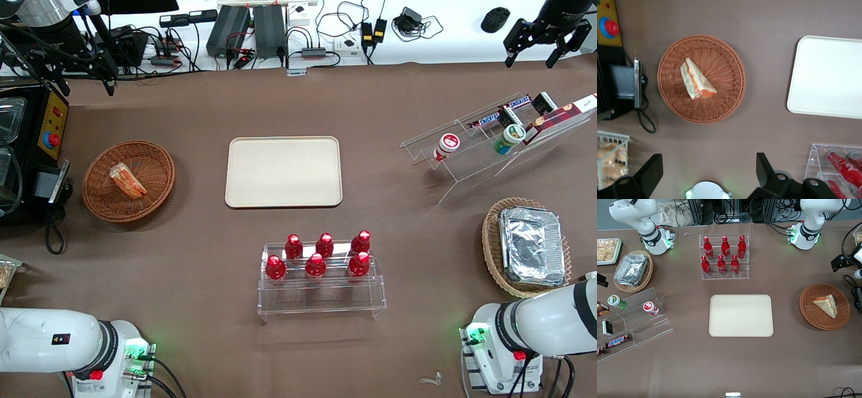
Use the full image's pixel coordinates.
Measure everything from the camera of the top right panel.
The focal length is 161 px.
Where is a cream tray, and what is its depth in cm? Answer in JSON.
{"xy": [829, 74], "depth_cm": 55.3}
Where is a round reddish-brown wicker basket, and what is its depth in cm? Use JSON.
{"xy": [725, 103], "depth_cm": 57.8}
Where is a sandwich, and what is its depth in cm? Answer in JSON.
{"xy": [696, 80], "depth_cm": 47.7}
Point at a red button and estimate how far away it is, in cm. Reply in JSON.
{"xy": [609, 29], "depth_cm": 48.4}
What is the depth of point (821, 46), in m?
0.530
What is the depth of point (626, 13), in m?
0.535
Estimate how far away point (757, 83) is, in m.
0.577
